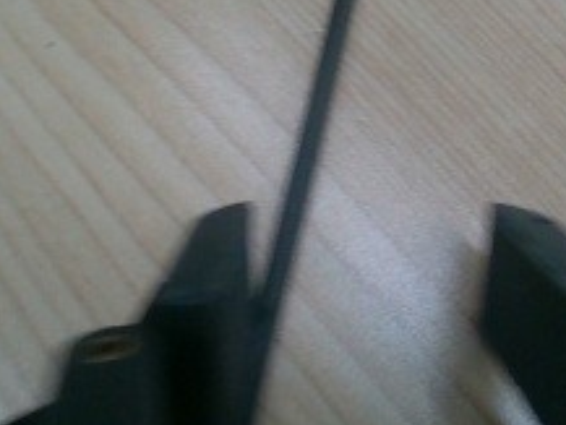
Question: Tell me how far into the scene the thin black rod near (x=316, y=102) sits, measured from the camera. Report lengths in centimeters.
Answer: That's 12.6 centimeters.

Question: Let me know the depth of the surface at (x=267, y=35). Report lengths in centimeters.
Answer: Depth: 13.3 centimeters.

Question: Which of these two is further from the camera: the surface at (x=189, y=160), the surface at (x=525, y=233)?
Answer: The surface at (x=189, y=160) sits farther back.

